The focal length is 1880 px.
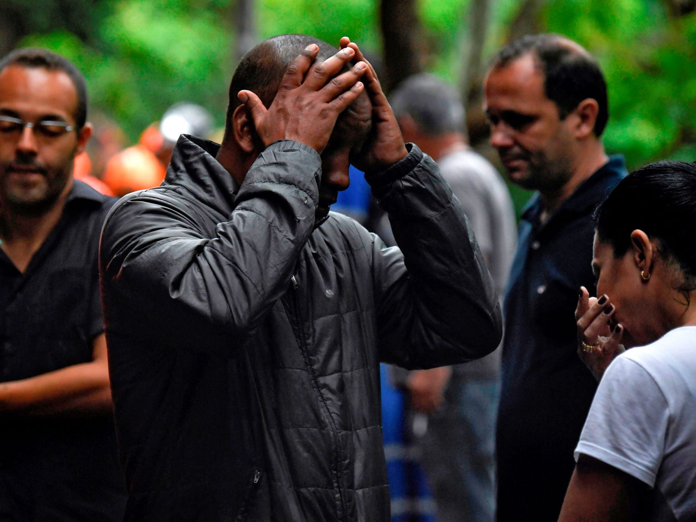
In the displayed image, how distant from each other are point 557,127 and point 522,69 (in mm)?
339

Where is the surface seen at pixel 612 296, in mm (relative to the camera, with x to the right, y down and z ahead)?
(659, 89, 4677)

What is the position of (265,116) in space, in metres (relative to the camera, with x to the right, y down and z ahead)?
(-0.20, -0.35, 4.61)

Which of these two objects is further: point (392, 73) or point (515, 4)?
point (515, 4)

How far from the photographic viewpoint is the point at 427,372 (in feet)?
38.2

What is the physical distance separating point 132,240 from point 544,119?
3594 millimetres

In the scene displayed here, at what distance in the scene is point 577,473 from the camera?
13.8ft

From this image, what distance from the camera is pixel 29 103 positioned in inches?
283

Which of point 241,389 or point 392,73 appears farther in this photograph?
point 392,73

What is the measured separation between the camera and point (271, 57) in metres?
4.73

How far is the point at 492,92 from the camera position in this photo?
26.2 feet

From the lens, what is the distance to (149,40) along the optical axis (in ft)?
115

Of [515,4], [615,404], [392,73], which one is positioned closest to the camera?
[615,404]

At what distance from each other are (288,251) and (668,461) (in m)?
0.98

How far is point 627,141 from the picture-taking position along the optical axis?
15323 mm

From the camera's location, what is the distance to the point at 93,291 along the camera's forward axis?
660cm

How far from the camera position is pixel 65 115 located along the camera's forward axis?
7.31m

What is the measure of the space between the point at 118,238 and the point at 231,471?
0.62 metres

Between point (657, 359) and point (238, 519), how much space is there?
3.41ft

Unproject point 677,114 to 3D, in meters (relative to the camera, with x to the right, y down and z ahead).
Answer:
(2.75, -1.22, 15.68)

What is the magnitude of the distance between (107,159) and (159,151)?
15.2 ft

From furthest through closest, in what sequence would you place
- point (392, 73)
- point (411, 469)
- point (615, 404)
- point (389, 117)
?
1. point (392, 73)
2. point (411, 469)
3. point (389, 117)
4. point (615, 404)

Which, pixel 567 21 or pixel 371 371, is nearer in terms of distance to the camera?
pixel 371 371
